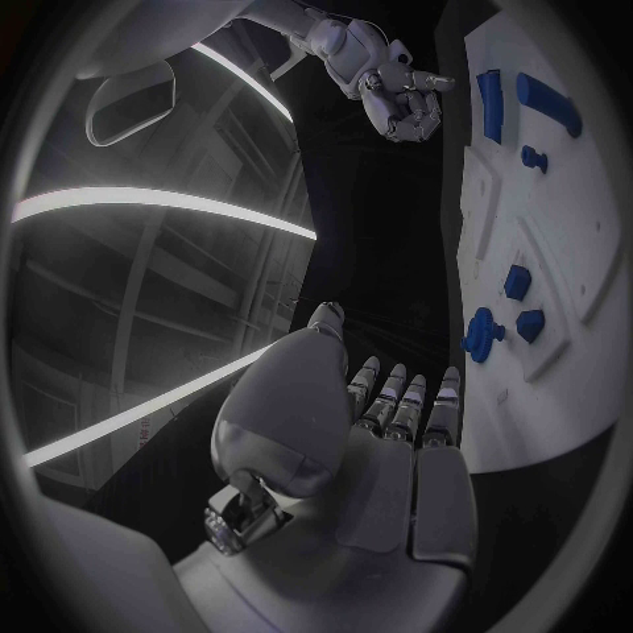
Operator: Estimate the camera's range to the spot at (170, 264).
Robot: The distance from the camera to the spot at (170, 264) is 1.56 meters.
